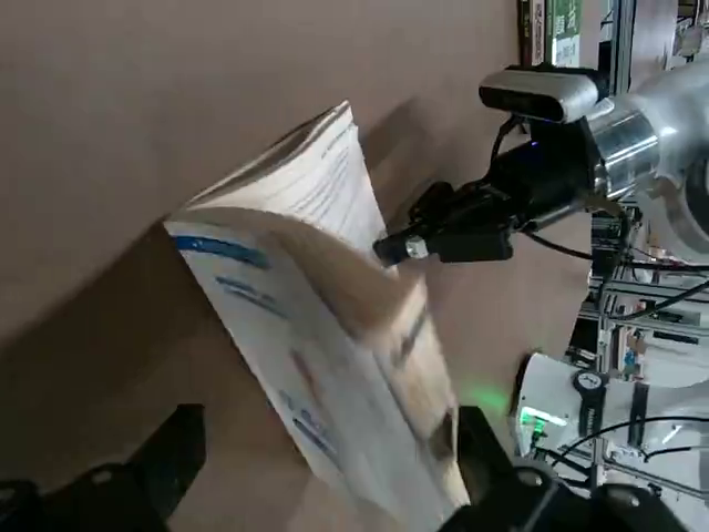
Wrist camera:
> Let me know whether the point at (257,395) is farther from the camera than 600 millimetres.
No
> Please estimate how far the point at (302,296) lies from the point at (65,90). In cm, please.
My estimate is 13.5 centimetres.
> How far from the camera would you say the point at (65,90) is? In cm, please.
That's 18.2 centimetres.
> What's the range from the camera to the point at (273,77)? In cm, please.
Roughly 26.8 centimetres.
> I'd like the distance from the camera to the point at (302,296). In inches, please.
I'd estimate 6.7 inches.
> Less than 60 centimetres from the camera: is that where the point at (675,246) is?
Yes
